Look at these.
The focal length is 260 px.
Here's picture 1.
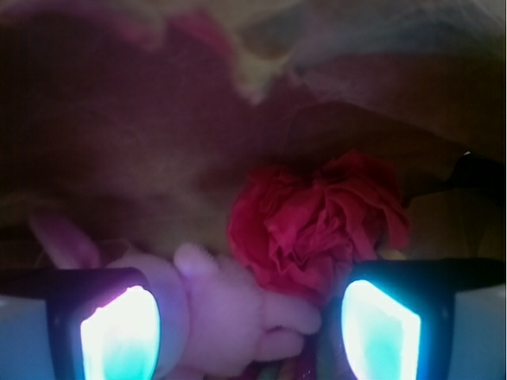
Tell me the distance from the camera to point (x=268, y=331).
3.7 inches

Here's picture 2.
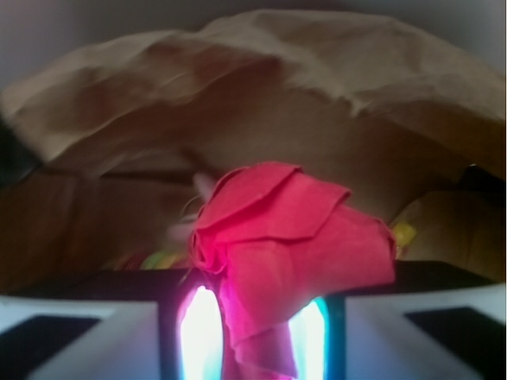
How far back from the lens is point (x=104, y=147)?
5.3 inches

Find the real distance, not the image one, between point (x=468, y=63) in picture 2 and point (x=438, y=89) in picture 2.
0.4 inches

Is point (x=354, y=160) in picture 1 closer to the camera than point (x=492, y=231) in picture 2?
yes

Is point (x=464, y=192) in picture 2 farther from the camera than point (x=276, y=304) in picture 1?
yes

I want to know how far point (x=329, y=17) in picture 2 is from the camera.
2.7 inches

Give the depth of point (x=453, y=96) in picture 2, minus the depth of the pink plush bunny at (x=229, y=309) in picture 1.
-0.8 inches

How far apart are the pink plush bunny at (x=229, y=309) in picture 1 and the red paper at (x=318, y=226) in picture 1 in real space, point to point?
1.7 inches

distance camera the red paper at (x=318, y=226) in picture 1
3.0 inches

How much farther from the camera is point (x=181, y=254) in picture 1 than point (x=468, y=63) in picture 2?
1.2 inches

